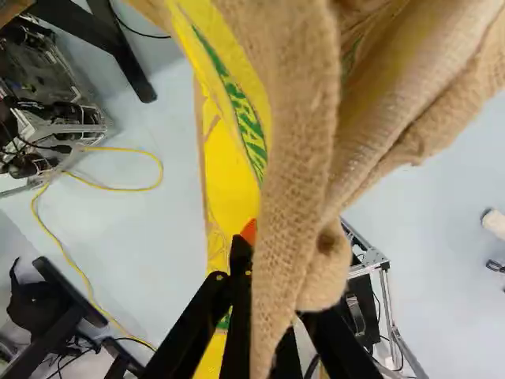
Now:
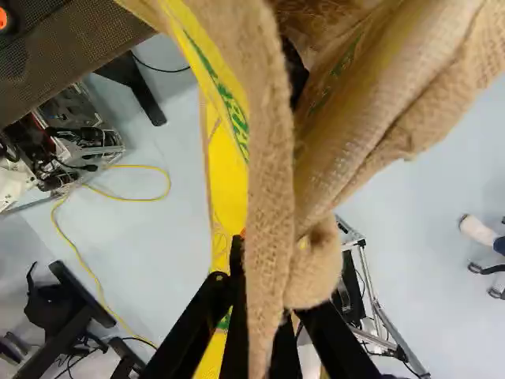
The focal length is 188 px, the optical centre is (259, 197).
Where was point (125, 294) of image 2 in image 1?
[116, 293]
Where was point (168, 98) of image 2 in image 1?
[158, 70]
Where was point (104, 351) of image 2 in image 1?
[97, 352]
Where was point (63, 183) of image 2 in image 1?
[40, 170]
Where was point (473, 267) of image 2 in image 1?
[491, 264]
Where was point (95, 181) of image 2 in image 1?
[77, 167]
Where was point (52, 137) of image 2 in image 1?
[12, 109]
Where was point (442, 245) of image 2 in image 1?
[462, 242]
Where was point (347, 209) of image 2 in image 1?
[361, 202]
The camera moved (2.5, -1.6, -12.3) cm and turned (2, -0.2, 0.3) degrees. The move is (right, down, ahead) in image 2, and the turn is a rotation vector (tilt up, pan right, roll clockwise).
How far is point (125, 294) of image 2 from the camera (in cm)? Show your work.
Same point in image 1: (116, 293)
Lens distortion: small
Corrected for the turn = (116, 293) rotated by (-2, 0.2, -0.3) degrees = (115, 302)
Disparity in x = 115 - 125 = -10 px
Pixels from centre = 115 - 259 = -144 px
Depth = (focal length · move right - pixels from centre · move ahead) / disparity = (188 · 2.5 - (-144) · (-12.3)) / (-10) = (470 - 1771.2) / (-10) = -1301.2 / (-10) = 130.1 cm
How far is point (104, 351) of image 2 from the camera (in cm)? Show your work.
Same point in image 1: (97, 352)
Lens distortion: too large to triangulate
Depth ≈ 141.2 cm
